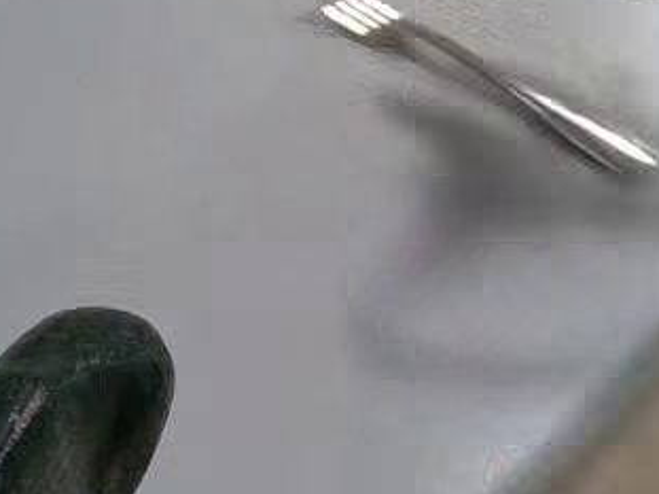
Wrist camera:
Which of the two, the spot at pixel (460, 160) or the spot at pixel (107, 408), is further from the camera?
The spot at pixel (460, 160).

Which of the two, the spot at pixel (541, 75) or the spot at pixel (583, 422), is further from the camera?
The spot at pixel (541, 75).

Which of the two, the fork at (579, 132) or the spot at pixel (410, 488), is further from the camera?
The fork at (579, 132).

Which of the two, the spot at pixel (450, 384) or the spot at pixel (414, 232), is further from the camera?
The spot at pixel (414, 232).

Judging from the image, how far is the fork at (579, 132) from the spot at pixel (414, 232)? Report lengths in cm.
7.1 centimetres.

